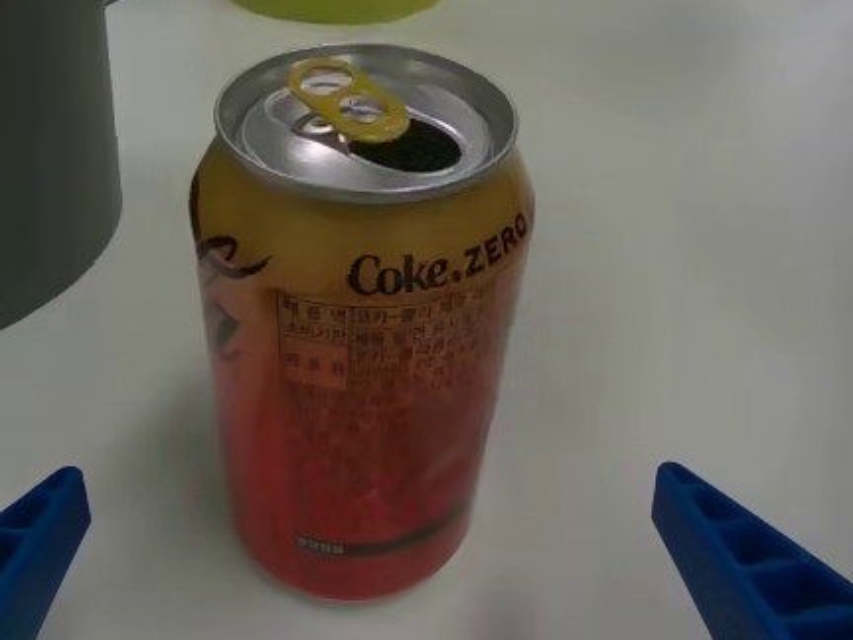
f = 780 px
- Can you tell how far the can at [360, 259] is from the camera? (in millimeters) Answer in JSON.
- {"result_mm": 126}
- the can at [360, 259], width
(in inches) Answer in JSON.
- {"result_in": 2.4}
